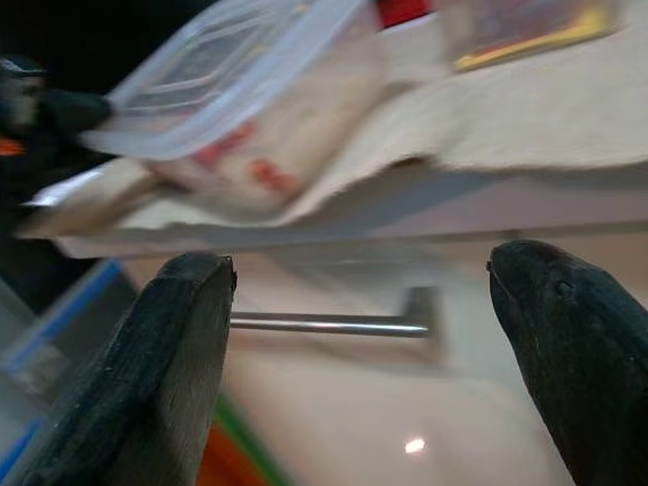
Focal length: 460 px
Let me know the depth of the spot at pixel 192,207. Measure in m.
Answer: 0.272 meters
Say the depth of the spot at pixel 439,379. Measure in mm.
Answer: 285 millimeters
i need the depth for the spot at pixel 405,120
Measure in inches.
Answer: 8.5 inches
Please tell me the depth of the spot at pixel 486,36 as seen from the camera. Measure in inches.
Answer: 9.3 inches
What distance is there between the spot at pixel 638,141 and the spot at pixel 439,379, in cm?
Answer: 19.3 centimeters
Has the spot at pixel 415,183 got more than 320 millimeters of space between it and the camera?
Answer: no
